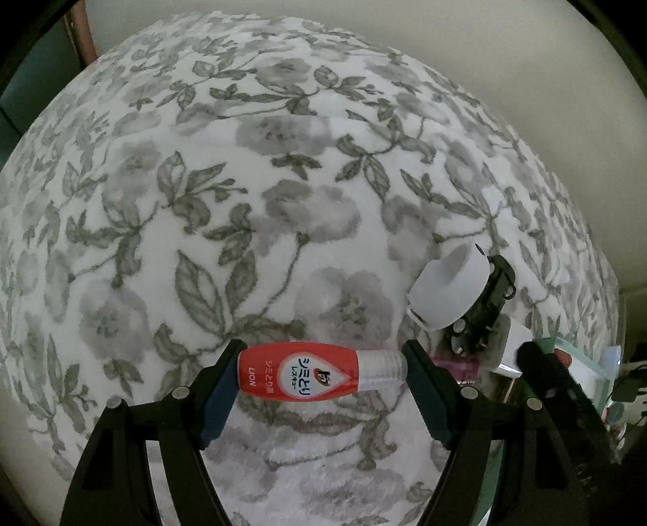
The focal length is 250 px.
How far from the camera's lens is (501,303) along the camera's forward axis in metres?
0.142

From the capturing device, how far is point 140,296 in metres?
0.131

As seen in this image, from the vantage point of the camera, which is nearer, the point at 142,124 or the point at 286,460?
the point at 286,460

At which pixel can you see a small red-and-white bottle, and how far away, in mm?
(319, 376), 93 mm

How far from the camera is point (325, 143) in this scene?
0.174m

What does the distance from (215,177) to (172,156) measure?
4.9 centimetres

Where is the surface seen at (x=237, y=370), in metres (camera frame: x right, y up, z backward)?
(-0.035, -0.038, -0.094)

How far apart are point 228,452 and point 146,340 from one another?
3.45 inches

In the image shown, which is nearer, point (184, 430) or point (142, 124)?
point (184, 430)

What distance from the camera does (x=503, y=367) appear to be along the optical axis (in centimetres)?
13.0

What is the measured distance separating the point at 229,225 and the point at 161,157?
0.094m

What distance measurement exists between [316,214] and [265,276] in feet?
0.174

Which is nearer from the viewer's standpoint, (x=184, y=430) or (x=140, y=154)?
(x=184, y=430)

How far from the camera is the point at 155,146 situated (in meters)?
0.152

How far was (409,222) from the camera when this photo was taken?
0.171 meters

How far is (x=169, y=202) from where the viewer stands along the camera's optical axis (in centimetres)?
14.7

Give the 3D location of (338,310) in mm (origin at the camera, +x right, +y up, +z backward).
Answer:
(10, -20, -150)

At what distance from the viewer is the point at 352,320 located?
15.0cm
